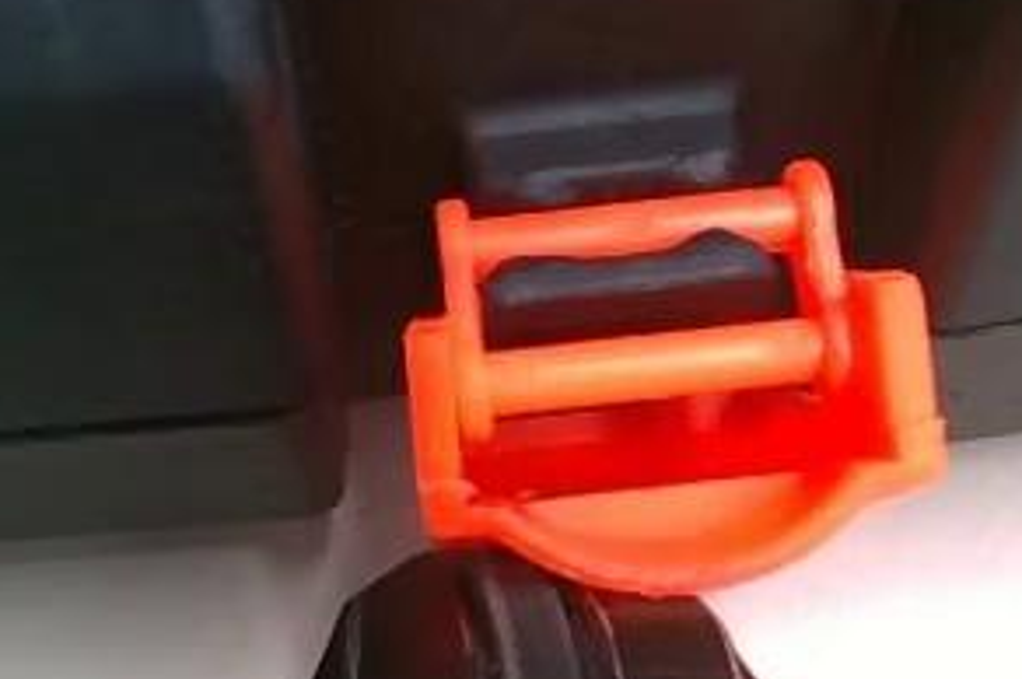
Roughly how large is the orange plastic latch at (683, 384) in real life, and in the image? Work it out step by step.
True size ≈ 2.6 cm
Opposite edges: (410, 415), (932, 357)
Size in the image = √((932 - 410)² + (415 - 357)²) = 525 px
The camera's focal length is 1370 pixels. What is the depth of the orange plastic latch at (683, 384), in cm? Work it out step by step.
Distance from the camera = focal length · true size / size in the image = 1370 · 2.6 / 525 = 6.8 cm
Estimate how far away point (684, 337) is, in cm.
6.9
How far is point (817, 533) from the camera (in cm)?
7.2
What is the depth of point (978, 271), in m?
0.075
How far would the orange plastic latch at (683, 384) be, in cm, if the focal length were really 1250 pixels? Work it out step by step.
Distance from the camera = focal length · true size / size in the image = 1250 · 2.6 / 525 = 6.2 cm
